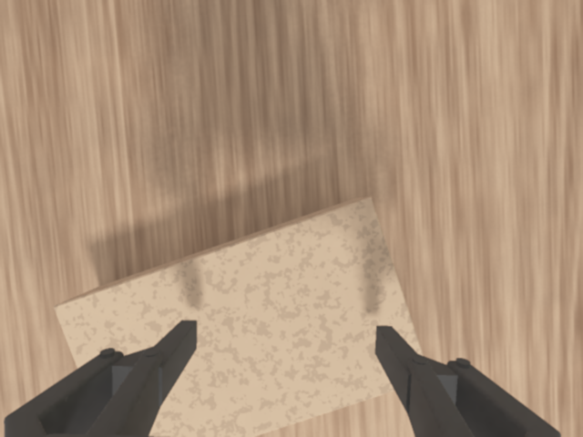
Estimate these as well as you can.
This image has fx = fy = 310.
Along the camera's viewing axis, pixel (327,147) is 19.4 cm out.
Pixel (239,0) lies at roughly 19.0 cm from the camera.
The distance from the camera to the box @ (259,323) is 16.0 cm.
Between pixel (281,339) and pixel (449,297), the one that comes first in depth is pixel (281,339).
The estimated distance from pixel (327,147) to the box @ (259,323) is 11.2 cm.
